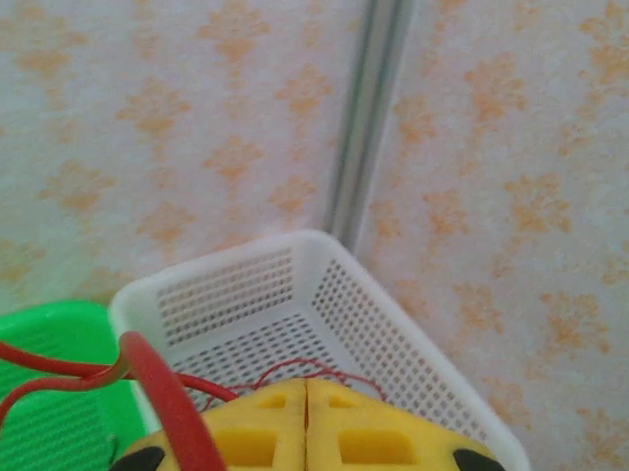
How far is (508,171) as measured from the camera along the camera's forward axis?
35.4cm

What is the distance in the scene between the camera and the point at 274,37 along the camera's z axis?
0.383 metres

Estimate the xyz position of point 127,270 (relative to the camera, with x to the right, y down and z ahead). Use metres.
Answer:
(-0.196, 0.036, 0.465)

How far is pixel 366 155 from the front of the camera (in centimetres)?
48.3

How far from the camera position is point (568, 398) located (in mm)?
360

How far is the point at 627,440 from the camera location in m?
0.327

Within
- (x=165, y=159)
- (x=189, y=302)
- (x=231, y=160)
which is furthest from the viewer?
(x=189, y=302)

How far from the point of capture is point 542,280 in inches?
13.94

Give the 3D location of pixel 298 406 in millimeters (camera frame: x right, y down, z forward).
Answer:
(-3, 29, 77)

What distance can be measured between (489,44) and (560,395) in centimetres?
28.5

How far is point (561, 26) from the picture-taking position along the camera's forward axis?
0.291 m

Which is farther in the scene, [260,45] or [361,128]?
[361,128]

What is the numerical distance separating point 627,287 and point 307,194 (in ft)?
1.065

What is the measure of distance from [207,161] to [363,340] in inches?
10.30

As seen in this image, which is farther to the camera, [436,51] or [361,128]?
[361,128]

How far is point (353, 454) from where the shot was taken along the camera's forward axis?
0.072m

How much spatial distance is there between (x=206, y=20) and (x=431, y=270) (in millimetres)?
312

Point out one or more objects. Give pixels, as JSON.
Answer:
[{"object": "white plastic mesh basket", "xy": [378, 327]}, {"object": "thin red wire", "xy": [171, 414]}]
